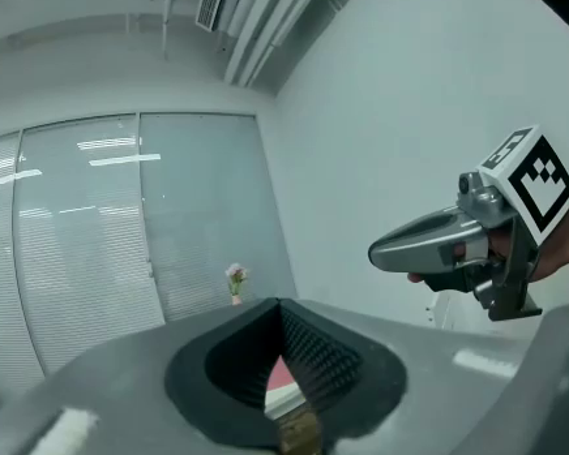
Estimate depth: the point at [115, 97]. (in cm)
110.7cm
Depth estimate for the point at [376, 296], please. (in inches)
47.5in
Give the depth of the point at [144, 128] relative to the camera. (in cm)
124.4cm
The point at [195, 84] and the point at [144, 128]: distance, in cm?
68.9cm
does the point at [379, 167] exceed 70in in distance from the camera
no
